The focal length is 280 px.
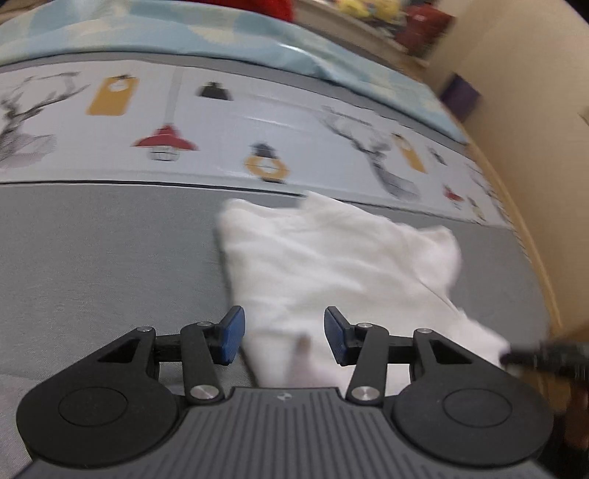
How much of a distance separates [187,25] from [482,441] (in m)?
0.756

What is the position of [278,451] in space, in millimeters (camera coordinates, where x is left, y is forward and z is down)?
(2, 43, 40)

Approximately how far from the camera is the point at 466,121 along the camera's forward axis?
4.008ft

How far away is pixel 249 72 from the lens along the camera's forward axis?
0.474 meters

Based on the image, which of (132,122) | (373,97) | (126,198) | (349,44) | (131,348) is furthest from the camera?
(349,44)

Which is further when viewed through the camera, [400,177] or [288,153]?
[400,177]

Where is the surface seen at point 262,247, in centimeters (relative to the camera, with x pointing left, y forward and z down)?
(2.1, 21.4, -0.1)

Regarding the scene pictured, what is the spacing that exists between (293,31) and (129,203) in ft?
2.266

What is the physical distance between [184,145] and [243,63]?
33.3cm

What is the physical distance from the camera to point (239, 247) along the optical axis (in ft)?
0.695

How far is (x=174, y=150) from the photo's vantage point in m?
0.291

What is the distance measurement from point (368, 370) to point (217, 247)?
0.206 meters

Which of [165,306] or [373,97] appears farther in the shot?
[373,97]

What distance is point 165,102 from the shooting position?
328 mm

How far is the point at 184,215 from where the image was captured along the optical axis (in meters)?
0.255

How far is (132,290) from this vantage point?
197 mm

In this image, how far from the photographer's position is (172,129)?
30.7 centimetres

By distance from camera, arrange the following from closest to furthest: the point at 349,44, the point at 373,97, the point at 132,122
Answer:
the point at 132,122, the point at 373,97, the point at 349,44

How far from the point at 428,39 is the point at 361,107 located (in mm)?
1073

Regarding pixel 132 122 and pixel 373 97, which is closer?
pixel 132 122

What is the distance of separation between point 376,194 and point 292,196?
0.158m

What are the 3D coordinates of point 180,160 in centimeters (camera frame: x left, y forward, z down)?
(12.5, 28.6, -10.0)

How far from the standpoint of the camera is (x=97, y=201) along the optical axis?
21.7cm
